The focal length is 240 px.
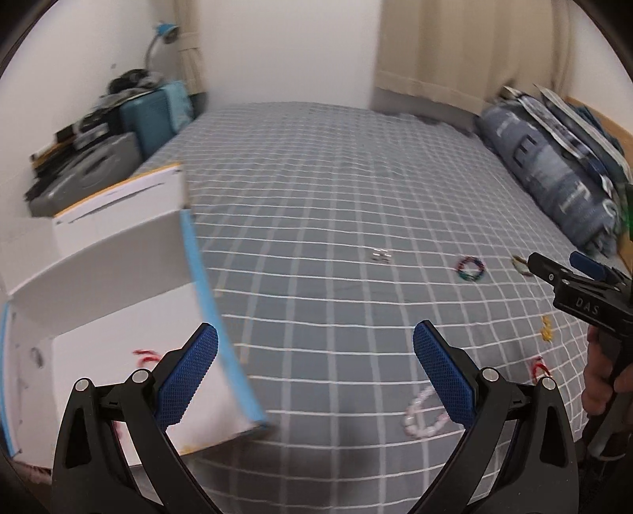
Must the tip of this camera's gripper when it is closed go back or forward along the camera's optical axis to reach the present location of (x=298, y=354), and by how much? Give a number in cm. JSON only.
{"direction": "forward", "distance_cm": 12.8}

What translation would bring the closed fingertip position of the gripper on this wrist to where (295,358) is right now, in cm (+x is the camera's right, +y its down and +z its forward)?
(-2.1, 7.5, 12.4)

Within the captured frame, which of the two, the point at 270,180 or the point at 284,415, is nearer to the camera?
the point at 284,415

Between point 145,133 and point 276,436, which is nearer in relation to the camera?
point 276,436

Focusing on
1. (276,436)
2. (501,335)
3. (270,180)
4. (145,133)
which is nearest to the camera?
(276,436)

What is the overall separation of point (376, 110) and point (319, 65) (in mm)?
352

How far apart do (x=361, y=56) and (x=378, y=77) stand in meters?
0.146

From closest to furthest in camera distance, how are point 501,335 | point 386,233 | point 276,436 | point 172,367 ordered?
point 172,367, point 276,436, point 501,335, point 386,233

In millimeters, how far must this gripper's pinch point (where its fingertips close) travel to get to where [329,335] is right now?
158

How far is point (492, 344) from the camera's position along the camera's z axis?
0.262m

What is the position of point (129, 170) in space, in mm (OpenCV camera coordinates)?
(-658, -318, 636)

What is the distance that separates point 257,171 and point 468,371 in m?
0.629

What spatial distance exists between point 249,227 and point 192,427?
0.328 m

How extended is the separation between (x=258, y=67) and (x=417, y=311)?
120.0cm

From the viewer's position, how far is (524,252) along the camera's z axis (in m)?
0.411

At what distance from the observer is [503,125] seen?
73.1cm

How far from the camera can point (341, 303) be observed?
1.023 ft

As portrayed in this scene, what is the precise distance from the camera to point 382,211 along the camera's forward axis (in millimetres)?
479

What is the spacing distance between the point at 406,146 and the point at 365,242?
61.8cm

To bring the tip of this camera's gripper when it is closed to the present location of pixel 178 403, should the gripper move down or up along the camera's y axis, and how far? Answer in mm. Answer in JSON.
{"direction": "down", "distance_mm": 17}

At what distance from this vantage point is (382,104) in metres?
0.976

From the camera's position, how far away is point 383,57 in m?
0.742

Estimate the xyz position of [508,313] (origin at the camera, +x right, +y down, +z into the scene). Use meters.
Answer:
(0.315, 0.087, 0.296)

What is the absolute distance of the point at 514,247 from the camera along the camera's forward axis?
1.385 ft

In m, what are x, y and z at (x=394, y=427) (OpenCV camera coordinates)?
(0.083, 0.175, 0.201)

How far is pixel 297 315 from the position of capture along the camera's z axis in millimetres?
295
